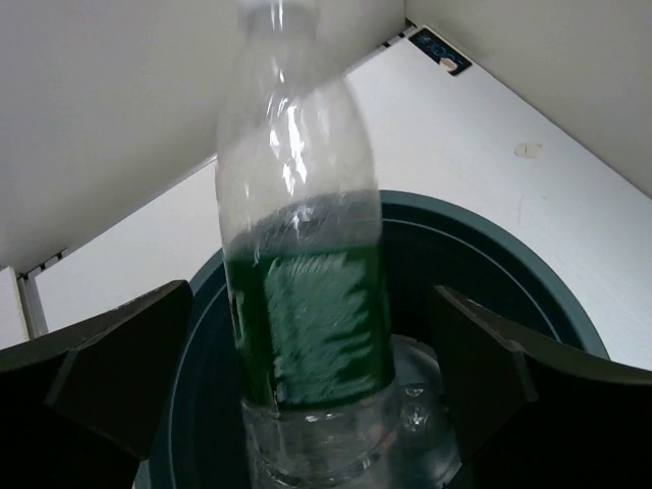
The spot at pixel [33, 164] lies at roughly 47.1 cm from the camera.
Looking through the camera, the spot at pixel [168, 321] is about 13.0 cm away.
From the viewpoint of this photo, the spot at pixel [219, 110] is 56.3 cm away.
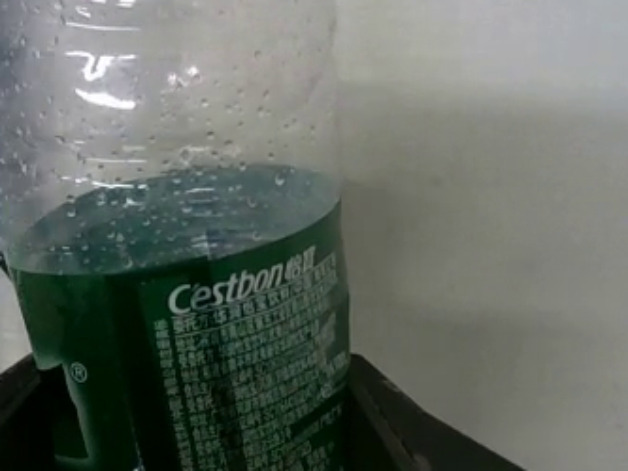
The spot at pixel [327, 385] lies at roughly 12.4 cm from the camera.
Looking through the camera, the spot at pixel [323, 449] is about 12.3 cm away.
From the viewpoint of this photo, the spot at pixel [425, 294] is 18.4 cm away.
